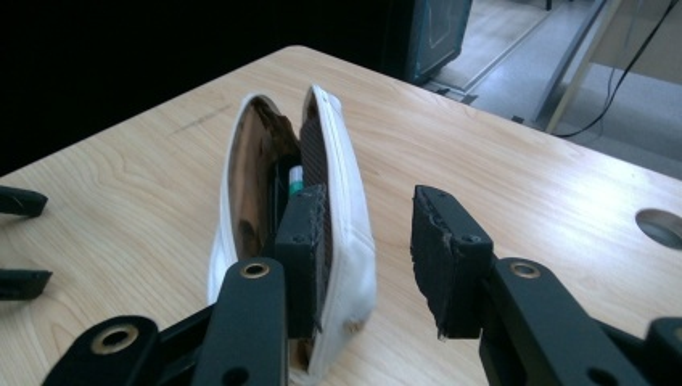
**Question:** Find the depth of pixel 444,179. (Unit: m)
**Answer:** roughly 0.360 m

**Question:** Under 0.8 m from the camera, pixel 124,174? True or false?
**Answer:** true

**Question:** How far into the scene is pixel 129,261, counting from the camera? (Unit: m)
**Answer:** roughly 0.290 m

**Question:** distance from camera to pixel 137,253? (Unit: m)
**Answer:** roughly 0.296 m

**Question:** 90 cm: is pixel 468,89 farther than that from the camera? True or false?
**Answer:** true

